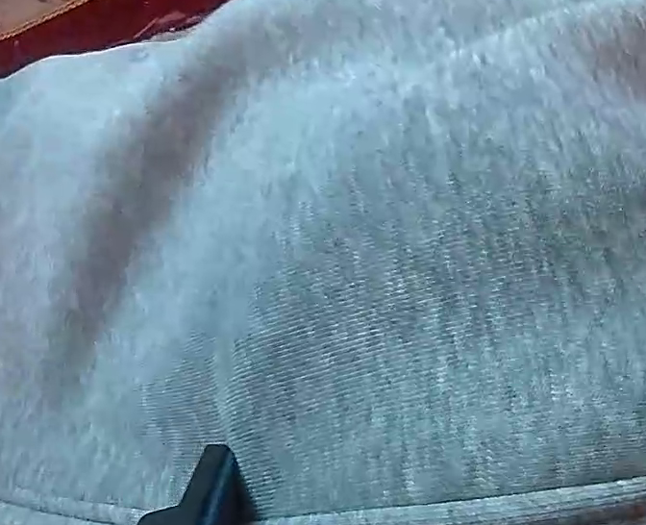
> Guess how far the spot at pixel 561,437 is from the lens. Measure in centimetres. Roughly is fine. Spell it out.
Eight centimetres
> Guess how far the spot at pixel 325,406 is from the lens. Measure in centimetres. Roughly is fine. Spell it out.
Ten centimetres
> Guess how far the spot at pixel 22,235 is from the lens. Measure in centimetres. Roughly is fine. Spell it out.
Fourteen centimetres
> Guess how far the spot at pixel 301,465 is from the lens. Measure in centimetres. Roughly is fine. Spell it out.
Ten centimetres
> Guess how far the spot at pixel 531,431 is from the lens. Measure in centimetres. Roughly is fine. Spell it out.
Eight centimetres
